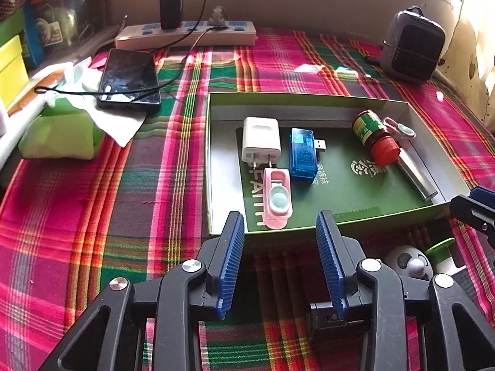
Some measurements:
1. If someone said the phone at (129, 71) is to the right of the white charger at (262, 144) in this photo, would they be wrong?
Yes
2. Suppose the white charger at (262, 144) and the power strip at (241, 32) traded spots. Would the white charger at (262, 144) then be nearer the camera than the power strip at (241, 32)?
No
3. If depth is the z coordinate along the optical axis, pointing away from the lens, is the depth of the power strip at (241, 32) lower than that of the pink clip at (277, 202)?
No
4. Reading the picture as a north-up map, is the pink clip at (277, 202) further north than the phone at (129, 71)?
No
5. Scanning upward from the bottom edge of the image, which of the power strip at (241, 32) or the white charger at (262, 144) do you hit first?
The white charger
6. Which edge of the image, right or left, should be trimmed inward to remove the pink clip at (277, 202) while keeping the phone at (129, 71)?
Right
